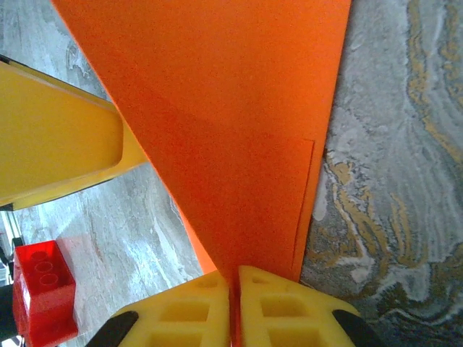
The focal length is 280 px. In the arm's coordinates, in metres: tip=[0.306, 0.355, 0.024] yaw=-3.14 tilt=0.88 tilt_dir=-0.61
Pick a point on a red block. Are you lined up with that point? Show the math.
Red block: at (44, 285)
Spot straight below the gripper: (248, 275)
Offset right in the picture ≈ -0.201 m
Offset up in the picture ≈ -0.050 m
Picture right, in the arm's axes = (cos(yaw), sin(yaw)) = (cos(-3.14), sin(-3.14)) = (-1.000, -0.002)
Picture up, in the arm's axes = (-sin(yaw), cos(yaw)) = (0.002, -1.000)
Move = offset right * picture right + offset up * picture up = -0.201 * (-1.000, -0.002) + (-0.050) * (0.002, -1.000) = (0.201, 0.050) m
New position = tip + move = (0.306, 0.355) + (0.201, 0.050) = (0.507, 0.405) m
Length of the move = sqrt(0.201^2 + 0.050^2) = 0.207 m
Lined up (within 0.02 m)? 0.207 >= 0.02, so no
